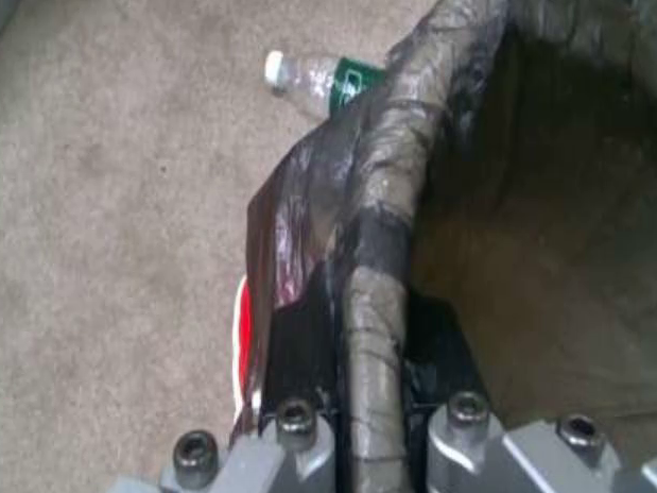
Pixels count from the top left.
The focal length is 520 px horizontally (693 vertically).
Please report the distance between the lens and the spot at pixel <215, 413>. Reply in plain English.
It's 45.5cm away.
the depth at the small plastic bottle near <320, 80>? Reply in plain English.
Somewhere near 63.0cm.
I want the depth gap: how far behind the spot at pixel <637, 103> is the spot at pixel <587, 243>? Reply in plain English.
That's about 3.4cm.
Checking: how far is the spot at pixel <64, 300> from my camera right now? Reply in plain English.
I'd say 49.6cm.
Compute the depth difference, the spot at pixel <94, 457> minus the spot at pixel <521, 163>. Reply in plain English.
Around 23.6cm, I think.
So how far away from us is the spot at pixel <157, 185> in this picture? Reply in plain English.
Somewhere near 57.1cm.
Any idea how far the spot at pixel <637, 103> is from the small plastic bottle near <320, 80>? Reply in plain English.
About 48.2cm.
